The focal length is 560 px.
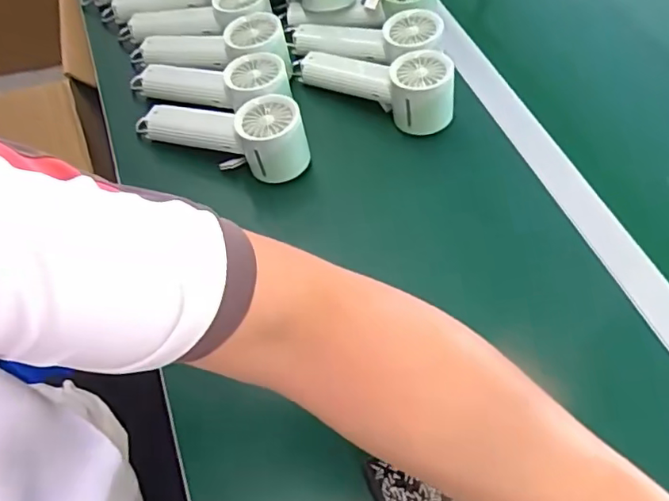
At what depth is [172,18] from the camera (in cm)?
66.5

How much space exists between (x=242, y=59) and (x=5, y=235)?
1.316 feet

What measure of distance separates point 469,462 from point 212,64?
1.632 feet

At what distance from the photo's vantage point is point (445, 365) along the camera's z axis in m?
0.297

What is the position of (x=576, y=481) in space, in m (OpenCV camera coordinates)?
(0.122, 0.116, 0.281)

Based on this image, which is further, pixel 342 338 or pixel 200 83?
pixel 200 83

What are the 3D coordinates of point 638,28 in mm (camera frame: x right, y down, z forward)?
(512, -374, 941)

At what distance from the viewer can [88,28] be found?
728 millimetres

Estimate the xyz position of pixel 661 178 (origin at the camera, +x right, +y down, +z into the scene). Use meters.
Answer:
(0.602, -0.132, 1.029)

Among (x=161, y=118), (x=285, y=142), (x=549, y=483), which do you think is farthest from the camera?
(x=161, y=118)

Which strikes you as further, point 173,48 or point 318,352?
point 173,48

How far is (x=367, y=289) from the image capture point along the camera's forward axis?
312 millimetres

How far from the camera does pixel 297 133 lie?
1.723 feet

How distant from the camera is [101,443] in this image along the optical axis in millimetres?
398

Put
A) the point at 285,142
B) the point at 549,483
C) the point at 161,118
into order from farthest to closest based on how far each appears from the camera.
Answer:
the point at 161,118
the point at 285,142
the point at 549,483

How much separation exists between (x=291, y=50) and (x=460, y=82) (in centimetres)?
20.3

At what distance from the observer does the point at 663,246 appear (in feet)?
3.599

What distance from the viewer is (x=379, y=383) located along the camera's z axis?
12.04 inches

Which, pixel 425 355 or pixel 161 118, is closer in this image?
pixel 425 355

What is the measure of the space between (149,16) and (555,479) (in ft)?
2.137

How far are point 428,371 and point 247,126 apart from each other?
12.75 inches

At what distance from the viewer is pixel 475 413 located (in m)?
0.296

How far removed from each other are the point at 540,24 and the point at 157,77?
75.9 centimetres
